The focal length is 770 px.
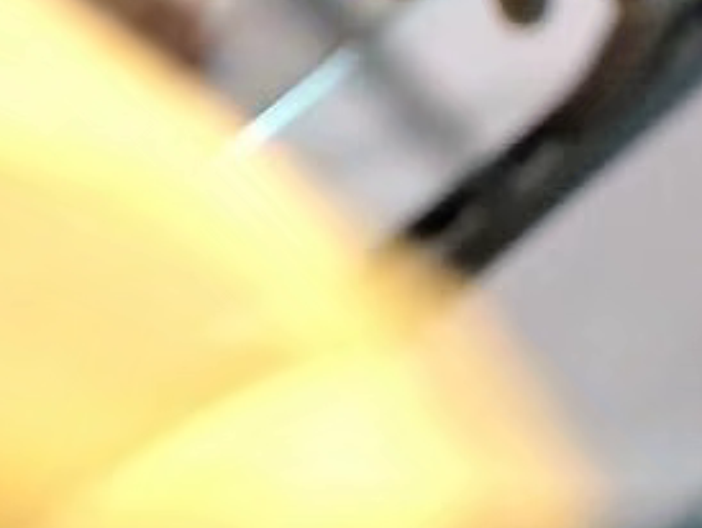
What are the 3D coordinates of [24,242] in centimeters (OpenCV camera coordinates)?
(-4.1, -0.4, 11.7)

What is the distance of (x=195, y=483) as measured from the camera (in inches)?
4.42

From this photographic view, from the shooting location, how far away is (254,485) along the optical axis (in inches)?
4.73

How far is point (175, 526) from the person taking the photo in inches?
4.15

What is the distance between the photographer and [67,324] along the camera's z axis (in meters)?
0.113

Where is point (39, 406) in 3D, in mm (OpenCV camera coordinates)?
(-33, 15, 101)

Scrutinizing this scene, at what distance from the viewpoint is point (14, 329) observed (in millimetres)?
105

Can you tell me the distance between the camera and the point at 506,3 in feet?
0.571

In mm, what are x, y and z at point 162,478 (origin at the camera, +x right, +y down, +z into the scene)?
(-22, 25, 109)

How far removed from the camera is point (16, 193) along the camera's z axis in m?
0.122

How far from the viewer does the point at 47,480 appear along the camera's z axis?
0.314ft

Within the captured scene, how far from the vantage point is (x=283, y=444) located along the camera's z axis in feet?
0.437
